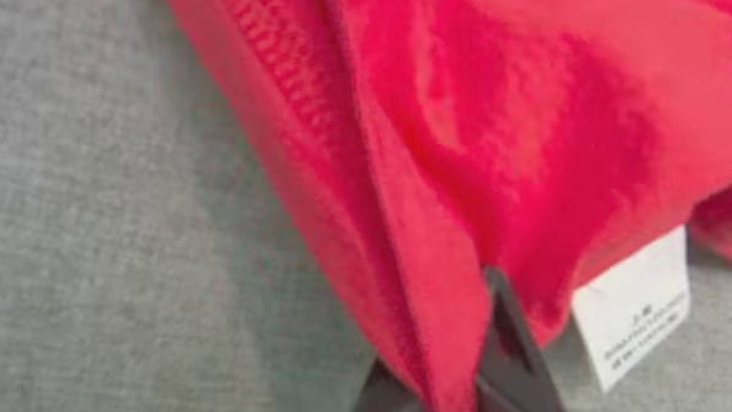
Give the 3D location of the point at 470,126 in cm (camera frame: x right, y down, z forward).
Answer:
(2.0, -1.5, 11.4)

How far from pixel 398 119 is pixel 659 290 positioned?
0.237 ft

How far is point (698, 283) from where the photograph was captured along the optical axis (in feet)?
0.48

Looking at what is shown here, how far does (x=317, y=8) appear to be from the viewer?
0.354 ft

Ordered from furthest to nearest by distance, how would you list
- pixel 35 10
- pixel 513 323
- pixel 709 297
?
pixel 709 297 → pixel 35 10 → pixel 513 323

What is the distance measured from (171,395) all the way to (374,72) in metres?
0.07

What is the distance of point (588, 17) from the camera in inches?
4.80

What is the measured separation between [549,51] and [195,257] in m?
0.08

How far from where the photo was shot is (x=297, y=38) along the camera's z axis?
0.10 meters

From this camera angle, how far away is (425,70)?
118 millimetres

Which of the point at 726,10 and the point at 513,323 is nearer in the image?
the point at 513,323

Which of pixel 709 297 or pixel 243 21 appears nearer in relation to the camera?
pixel 243 21

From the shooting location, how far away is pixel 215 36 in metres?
0.11

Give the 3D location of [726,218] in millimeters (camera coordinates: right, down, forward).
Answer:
(88, 3, 137)

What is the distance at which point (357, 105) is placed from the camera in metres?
0.10

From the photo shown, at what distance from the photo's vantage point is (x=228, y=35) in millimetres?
106

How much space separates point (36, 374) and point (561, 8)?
0.384 ft

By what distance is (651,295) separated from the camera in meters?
0.13

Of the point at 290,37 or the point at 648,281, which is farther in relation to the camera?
the point at 648,281

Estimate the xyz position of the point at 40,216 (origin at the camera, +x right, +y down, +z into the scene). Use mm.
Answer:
(-51, 2, 99)

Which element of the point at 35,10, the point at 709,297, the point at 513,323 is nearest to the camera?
the point at 513,323

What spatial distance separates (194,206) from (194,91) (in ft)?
0.07
